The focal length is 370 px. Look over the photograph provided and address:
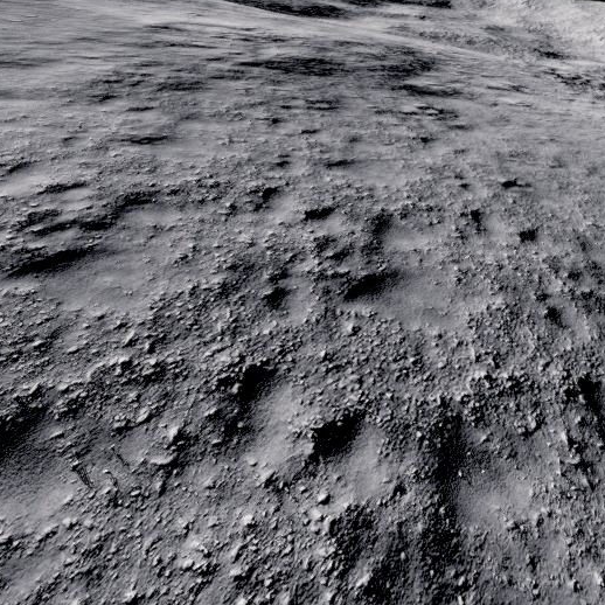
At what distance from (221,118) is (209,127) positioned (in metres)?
0.78

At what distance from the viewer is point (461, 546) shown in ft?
10.2

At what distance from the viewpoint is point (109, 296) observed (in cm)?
470

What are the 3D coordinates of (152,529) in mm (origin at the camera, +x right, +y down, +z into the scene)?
(-1169, 1789, 3018)

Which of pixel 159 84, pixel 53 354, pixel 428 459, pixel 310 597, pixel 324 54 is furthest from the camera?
pixel 324 54

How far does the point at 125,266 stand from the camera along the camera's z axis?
509 cm

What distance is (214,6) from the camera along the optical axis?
25.9m

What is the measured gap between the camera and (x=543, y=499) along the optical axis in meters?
3.43

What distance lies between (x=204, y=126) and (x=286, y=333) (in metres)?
6.65

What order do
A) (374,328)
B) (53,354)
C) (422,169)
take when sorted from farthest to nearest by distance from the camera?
1. (422,169)
2. (374,328)
3. (53,354)

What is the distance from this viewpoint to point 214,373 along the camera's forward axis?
13.4ft

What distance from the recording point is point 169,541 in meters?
2.97

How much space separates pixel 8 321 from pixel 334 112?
992 cm

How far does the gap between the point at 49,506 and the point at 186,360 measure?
64.1 inches

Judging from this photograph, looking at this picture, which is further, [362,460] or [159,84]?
[159,84]

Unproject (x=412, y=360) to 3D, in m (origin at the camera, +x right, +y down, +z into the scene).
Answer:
(1.36, 0.71, 4.46)

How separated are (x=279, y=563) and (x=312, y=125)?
9.81 meters

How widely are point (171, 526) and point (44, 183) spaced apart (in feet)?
19.1

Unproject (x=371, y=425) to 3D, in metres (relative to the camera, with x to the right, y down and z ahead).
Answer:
(0.73, 1.27, 3.81)

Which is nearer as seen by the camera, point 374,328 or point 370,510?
point 370,510

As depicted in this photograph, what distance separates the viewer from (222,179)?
7164 mm

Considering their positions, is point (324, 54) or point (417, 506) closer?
point (417, 506)

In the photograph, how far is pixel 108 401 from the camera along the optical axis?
374 centimetres
